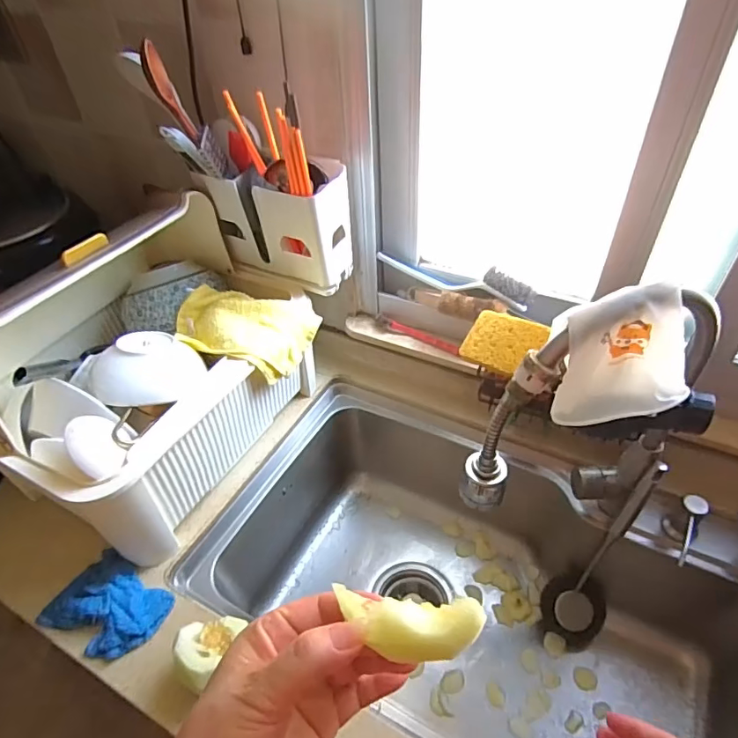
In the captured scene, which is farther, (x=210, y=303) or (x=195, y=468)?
(x=210, y=303)

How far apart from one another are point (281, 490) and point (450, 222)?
1.627ft

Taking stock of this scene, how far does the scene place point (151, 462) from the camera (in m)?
0.543

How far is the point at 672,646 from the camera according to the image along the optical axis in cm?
71.6

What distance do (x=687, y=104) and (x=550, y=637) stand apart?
0.728 meters

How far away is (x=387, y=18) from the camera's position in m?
0.629

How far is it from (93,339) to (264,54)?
0.475 meters

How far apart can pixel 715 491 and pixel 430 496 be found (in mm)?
464

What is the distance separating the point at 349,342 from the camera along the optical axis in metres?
0.877

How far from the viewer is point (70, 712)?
1377 millimetres

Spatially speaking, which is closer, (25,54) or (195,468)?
(195,468)

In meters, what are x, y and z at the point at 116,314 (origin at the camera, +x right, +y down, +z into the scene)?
(-0.395, -0.084, 0.778)

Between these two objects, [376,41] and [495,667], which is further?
[495,667]

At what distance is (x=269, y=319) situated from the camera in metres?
0.693

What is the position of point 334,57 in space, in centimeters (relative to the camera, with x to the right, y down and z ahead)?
(-4.2, -37.8, 61.6)

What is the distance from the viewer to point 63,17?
2.524ft

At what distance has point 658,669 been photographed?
28.32 inches

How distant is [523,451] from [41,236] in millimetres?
810

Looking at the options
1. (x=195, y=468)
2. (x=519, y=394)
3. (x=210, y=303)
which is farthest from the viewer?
(x=210, y=303)

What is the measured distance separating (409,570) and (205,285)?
58.6cm

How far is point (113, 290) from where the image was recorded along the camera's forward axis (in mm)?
749

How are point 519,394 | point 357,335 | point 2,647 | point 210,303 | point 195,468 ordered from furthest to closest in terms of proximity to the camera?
1. point 2,647
2. point 357,335
3. point 210,303
4. point 195,468
5. point 519,394

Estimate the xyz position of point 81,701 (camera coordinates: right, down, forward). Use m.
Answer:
(-0.834, 0.965, 1.396)
